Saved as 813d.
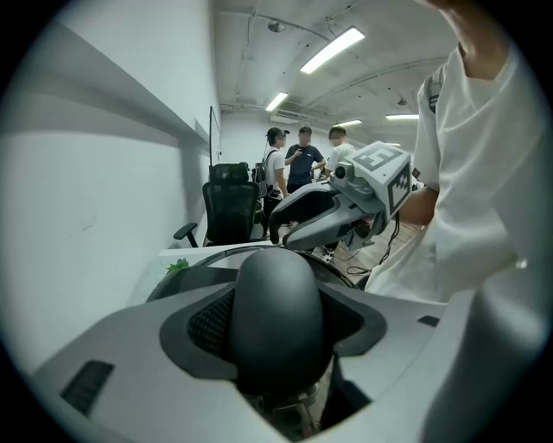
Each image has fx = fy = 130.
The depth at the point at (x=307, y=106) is 346 cm.
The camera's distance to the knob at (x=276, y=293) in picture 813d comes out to 9 cm.
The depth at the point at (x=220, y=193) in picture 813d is 109 cm.
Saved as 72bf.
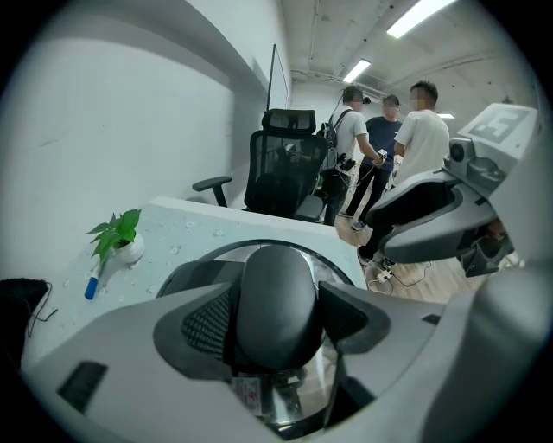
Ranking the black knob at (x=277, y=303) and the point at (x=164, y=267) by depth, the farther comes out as the point at (x=164, y=267).
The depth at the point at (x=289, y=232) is 29 cm.
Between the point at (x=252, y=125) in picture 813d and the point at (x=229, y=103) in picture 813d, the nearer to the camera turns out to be the point at (x=229, y=103) in picture 813d.
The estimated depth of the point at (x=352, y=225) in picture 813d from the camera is 15 cm.
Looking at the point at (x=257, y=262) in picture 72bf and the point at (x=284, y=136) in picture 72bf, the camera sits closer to the point at (x=257, y=262) in picture 72bf.
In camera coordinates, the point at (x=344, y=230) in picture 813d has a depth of 14 cm.
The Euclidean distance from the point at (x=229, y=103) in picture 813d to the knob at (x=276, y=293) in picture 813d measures 498 cm.
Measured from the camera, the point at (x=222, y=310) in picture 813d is 8 cm away.
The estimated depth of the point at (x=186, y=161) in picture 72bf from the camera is 56 cm.
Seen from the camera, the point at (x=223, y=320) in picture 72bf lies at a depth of 7 cm.
